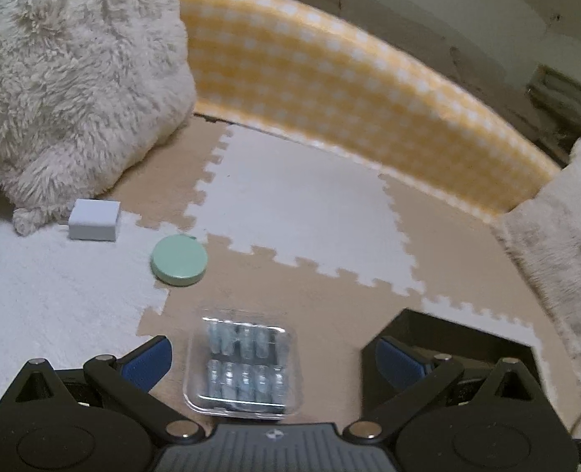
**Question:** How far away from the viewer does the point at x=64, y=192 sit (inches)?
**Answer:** 9.1 in

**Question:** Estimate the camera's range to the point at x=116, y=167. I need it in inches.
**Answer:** 10.9 in

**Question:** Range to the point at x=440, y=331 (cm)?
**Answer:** 23.9 cm

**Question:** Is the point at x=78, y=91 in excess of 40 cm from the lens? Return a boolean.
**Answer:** false

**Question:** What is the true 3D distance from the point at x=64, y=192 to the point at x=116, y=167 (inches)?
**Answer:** 2.5 in

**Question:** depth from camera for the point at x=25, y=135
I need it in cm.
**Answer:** 17.9 cm

